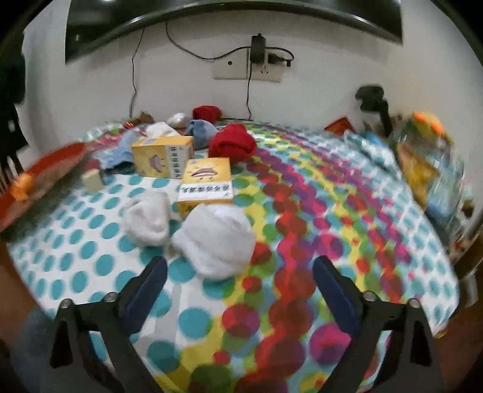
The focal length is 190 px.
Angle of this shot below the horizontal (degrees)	38
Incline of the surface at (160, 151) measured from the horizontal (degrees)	88
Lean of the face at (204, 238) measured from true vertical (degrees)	46
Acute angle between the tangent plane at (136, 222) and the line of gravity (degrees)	50
